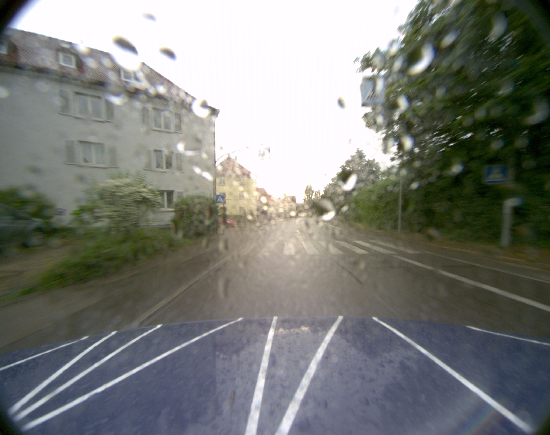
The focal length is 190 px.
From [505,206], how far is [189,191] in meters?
16.2

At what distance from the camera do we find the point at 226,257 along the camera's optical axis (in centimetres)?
788

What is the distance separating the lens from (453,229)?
358 inches

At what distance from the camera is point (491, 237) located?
7322 mm

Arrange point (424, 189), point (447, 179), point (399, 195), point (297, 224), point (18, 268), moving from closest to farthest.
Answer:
point (18, 268), point (447, 179), point (424, 189), point (399, 195), point (297, 224)

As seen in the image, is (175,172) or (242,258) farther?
(175,172)

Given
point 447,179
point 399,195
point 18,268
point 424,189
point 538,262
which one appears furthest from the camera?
point 399,195

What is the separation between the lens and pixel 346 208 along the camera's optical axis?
31.8 m

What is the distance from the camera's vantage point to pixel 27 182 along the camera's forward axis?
411 inches

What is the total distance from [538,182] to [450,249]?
333 cm

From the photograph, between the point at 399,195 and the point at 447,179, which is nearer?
the point at 447,179

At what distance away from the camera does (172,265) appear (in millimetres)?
6516

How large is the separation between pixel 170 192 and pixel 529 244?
1762cm

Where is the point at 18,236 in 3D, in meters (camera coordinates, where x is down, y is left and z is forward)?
(0.54, 8.06, 6.06)

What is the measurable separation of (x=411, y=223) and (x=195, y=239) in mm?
13093

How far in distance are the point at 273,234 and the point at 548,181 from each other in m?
14.2

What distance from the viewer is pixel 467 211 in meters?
8.08

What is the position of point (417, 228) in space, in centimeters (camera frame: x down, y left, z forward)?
(54, -836, 1145)

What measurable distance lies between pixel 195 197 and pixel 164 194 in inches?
134

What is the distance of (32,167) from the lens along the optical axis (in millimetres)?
10469

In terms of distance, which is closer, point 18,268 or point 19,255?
point 18,268

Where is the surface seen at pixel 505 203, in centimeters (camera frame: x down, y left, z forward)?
(-59, -825, 696)

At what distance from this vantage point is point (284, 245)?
35.4 feet
